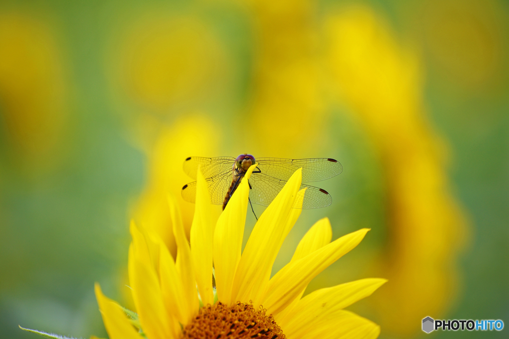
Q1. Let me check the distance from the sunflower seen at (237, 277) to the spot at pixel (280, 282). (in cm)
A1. About 1.8 cm

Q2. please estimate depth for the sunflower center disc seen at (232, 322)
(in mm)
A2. About 189 mm

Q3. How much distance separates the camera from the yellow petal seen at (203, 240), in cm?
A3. About 18.8 cm

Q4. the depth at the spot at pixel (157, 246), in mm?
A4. About 173 mm

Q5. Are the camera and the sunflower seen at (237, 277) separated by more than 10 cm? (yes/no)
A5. Yes

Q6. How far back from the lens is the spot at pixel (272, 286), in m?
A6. About 0.203 m

